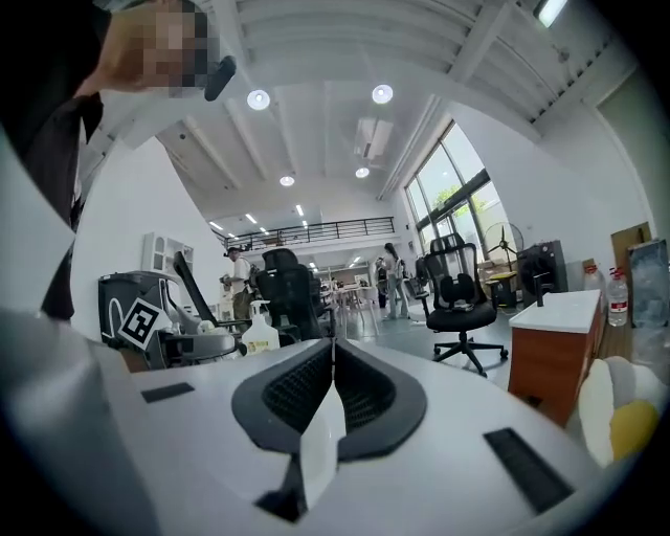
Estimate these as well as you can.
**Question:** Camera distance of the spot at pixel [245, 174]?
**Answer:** About 583.4 cm from the camera.

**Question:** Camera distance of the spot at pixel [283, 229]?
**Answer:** About 654.5 cm from the camera.

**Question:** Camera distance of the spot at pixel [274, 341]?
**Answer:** About 39.9 cm from the camera.

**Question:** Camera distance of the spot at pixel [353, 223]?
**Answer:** About 651.0 cm from the camera.

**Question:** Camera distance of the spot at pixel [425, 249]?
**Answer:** About 507.2 cm from the camera.

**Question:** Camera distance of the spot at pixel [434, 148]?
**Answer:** About 353.8 cm from the camera.

